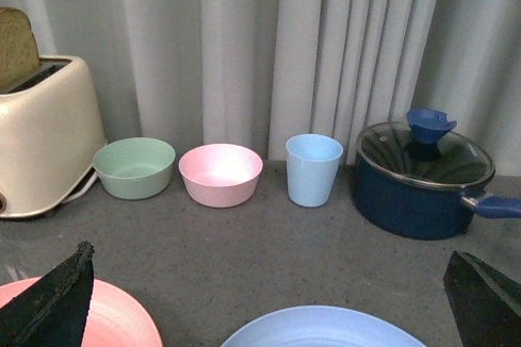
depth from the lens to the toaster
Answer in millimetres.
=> 489 millimetres
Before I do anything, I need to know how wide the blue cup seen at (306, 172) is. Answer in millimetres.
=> 65 millimetres
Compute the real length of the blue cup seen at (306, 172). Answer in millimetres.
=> 101 millimetres
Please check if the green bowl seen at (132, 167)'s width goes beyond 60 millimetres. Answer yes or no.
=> yes
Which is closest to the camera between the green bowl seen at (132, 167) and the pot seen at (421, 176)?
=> the pot
